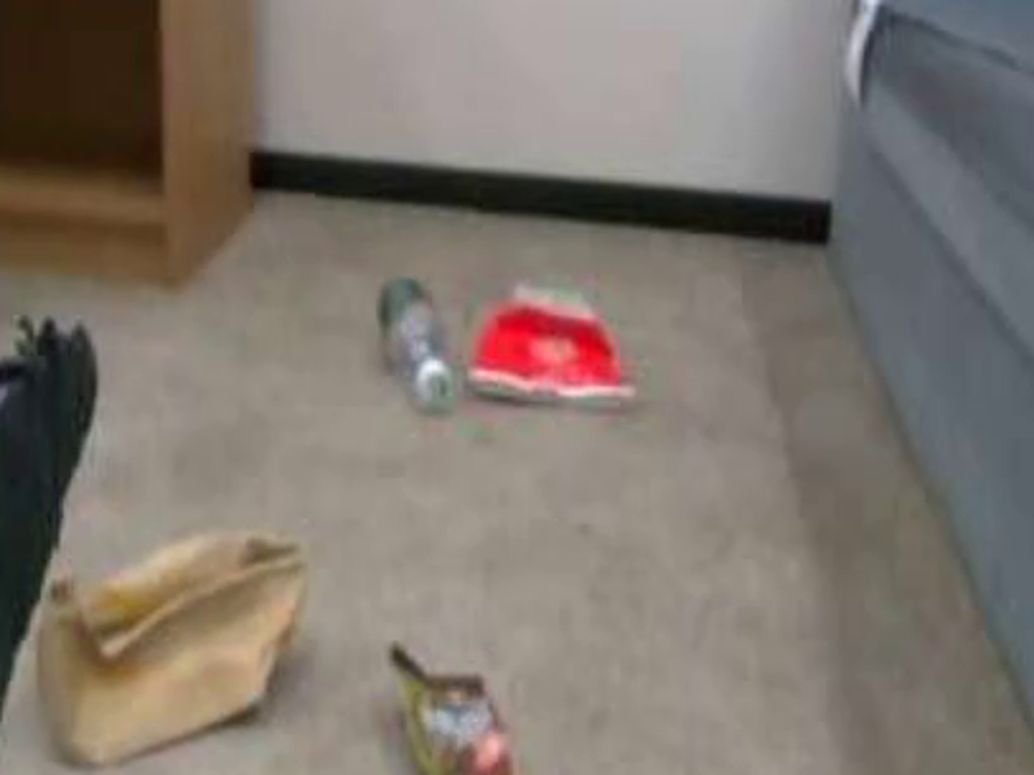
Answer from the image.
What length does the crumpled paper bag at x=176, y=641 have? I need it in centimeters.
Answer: Approx. 16.7 cm
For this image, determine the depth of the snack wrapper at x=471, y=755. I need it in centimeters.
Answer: Approx. 74.9 cm
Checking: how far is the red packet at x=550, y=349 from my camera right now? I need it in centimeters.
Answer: Approx. 124.7 cm
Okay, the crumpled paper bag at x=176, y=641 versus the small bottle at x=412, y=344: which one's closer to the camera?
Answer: The crumpled paper bag
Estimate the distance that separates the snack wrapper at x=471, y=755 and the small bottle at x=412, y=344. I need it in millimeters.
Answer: Approx. 525 mm
